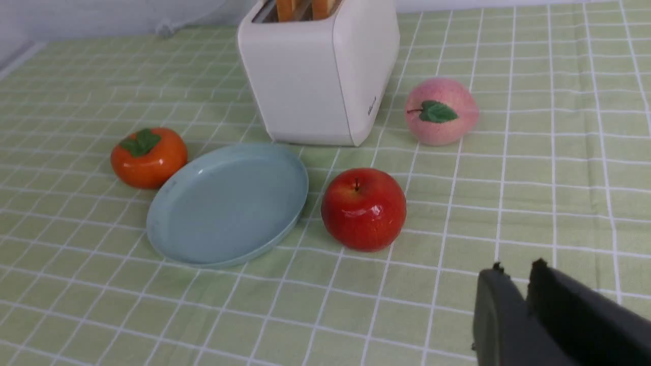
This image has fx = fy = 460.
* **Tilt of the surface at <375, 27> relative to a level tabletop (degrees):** 89
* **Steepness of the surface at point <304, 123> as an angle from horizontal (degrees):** 90
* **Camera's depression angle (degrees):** 43
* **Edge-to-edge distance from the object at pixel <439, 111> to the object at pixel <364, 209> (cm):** 10.1
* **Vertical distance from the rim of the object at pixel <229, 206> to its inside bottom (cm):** 1.5
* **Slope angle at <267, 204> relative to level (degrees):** 3
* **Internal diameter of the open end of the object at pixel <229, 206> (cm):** 17.4
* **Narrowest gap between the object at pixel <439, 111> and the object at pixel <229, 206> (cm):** 12.5
